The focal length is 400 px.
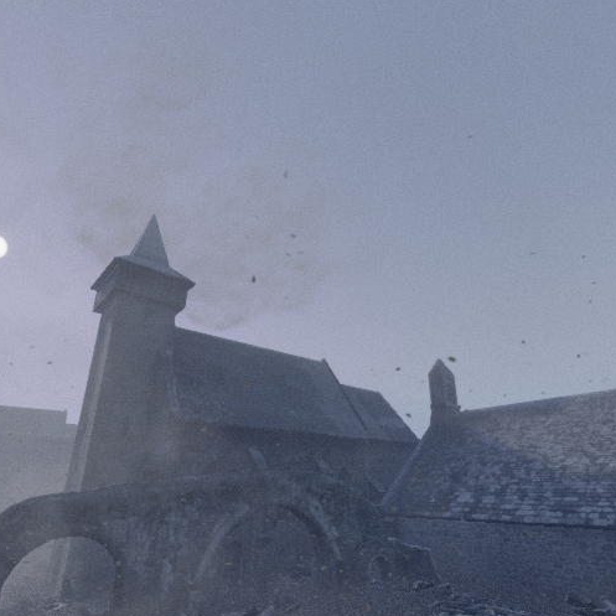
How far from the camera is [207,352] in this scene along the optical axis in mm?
23722

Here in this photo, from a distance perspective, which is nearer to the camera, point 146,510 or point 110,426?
point 146,510

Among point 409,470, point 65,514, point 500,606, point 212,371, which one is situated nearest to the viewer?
point 65,514

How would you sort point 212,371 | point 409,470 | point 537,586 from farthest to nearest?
point 409,470
point 212,371
point 537,586

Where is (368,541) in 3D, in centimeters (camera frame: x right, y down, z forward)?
(272, 1051, 1685)

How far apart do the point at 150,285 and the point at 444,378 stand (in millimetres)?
20400

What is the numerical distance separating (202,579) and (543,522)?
13700 mm

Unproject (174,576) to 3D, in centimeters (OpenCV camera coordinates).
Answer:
(-430, 876, 1234)

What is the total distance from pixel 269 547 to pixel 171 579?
5968 millimetres

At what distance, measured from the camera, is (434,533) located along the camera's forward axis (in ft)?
63.3

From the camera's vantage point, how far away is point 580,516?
14954 mm

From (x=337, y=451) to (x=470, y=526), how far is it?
27.1 ft

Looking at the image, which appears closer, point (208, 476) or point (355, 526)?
point (208, 476)

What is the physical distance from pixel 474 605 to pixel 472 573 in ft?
14.4

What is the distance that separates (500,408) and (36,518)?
79.8 feet

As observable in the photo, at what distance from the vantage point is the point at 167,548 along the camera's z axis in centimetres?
1256

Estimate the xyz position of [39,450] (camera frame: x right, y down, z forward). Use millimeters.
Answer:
(-24627, 13391, 36531)

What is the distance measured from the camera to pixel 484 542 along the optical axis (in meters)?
17.3

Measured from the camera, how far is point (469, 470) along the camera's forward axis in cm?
2102

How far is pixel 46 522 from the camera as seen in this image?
11134 mm

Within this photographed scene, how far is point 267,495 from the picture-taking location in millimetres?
15029

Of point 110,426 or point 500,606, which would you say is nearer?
point 500,606

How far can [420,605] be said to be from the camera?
13.4 metres
